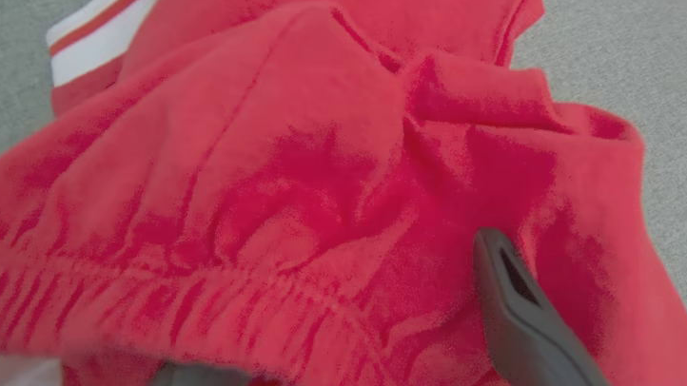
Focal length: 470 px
Guess how far point [670, 10] is from the lens. Give it in centimeters. Tell me briefly.
The z-distance from the camera to point [670, 10] is 27.4cm.

what depth is point [670, 117] at
Give it in centimeters. Tell me briefly.
The camera sees point [670, 117] at a depth of 23.9cm.

Point [610, 13] — depth? Give it in centimeters. Tell me briefly.
Looking through the camera, point [610, 13] is about 25.3cm away.

Tell me the distance from the camera to point [644, 23]. Give it in centimeters. Tell me briefly.
Point [644, 23] lies at roughly 26.1cm from the camera.

